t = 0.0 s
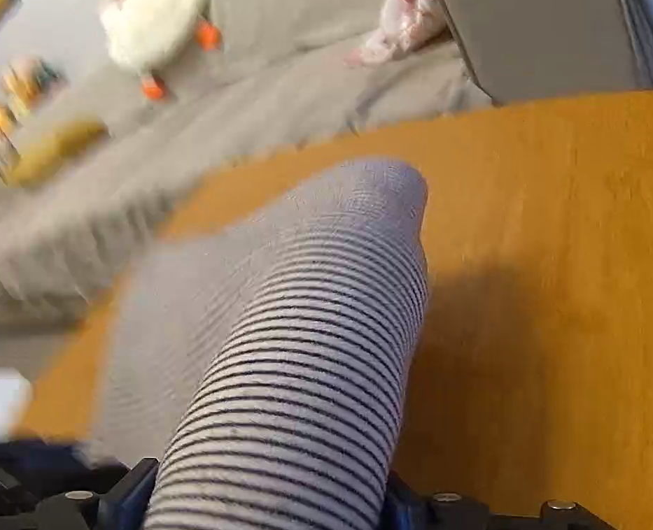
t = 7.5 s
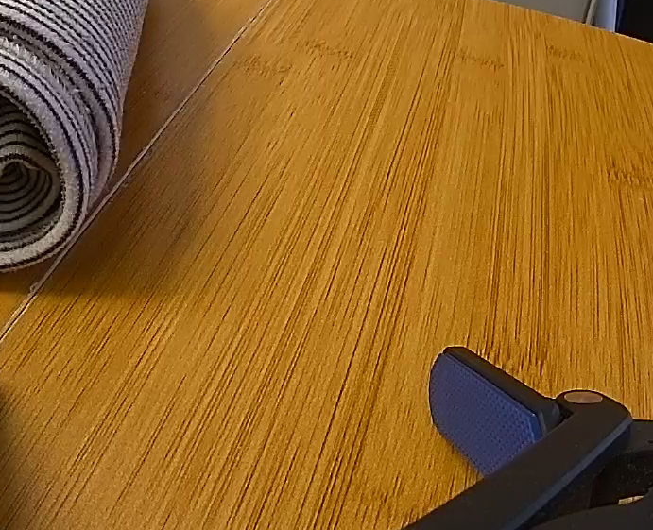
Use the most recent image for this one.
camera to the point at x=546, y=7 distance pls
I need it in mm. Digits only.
571
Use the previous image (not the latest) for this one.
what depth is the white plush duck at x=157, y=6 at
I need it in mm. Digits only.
1369
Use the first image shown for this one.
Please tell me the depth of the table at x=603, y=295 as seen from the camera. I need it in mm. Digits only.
216
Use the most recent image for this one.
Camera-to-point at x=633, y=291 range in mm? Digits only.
193
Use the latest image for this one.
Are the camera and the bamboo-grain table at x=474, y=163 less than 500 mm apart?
yes
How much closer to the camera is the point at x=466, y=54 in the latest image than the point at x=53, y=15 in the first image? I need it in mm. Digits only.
1441
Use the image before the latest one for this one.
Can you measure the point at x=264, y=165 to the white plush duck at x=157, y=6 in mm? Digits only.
1164
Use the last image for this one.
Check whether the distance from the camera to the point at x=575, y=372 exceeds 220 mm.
no
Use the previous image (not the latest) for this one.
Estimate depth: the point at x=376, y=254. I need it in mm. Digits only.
147
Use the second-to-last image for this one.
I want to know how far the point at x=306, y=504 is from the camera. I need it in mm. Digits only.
90
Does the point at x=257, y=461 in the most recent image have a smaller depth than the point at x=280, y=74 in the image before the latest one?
yes
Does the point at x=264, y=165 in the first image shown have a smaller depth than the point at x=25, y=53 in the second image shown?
no
